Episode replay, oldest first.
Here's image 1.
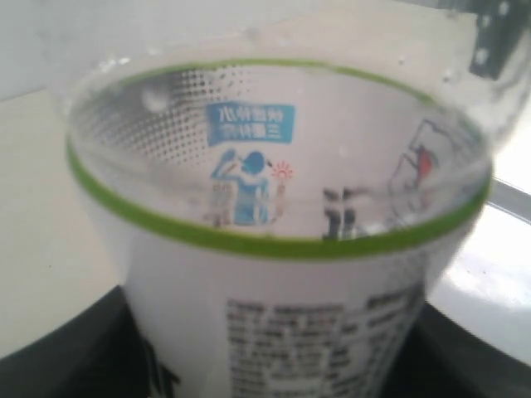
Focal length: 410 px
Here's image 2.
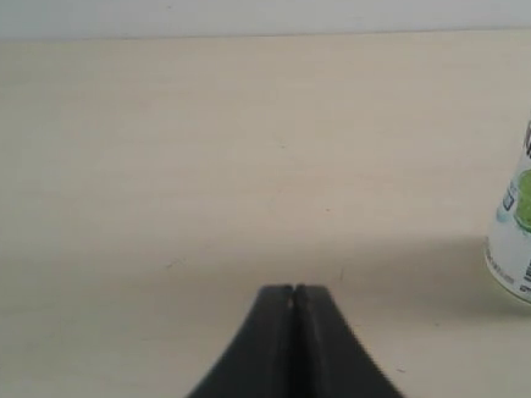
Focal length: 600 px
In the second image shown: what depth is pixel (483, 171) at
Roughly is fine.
Approx. 47 cm.
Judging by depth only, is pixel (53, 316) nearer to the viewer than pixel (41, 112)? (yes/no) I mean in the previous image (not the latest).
Yes.
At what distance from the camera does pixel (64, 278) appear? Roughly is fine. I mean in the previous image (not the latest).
Approx. 23 cm.
